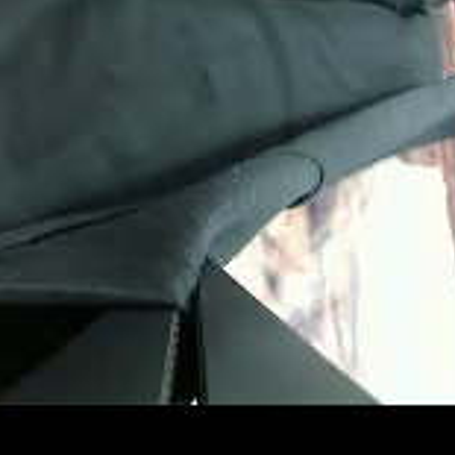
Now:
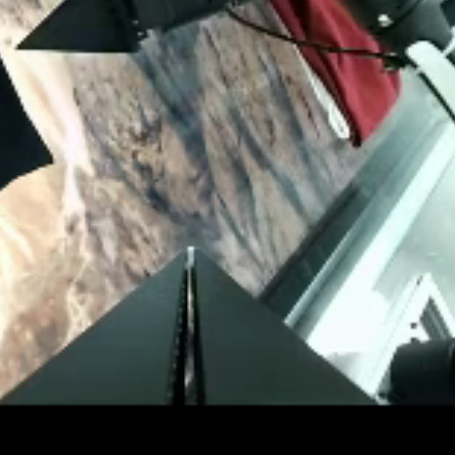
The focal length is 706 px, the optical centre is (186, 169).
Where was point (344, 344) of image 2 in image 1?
out of view
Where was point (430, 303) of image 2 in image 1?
out of view
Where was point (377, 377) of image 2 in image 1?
out of view
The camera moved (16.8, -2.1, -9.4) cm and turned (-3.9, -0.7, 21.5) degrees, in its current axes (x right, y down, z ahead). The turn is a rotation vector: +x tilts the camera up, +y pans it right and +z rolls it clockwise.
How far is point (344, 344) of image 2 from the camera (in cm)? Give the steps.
Same point in image 1: out of view, so can't triangulate
Depth by eye: about 79.2 cm
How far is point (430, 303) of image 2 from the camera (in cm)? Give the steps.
Same point in image 1: out of view, so can't triangulate
Depth by eye: about 94.5 cm
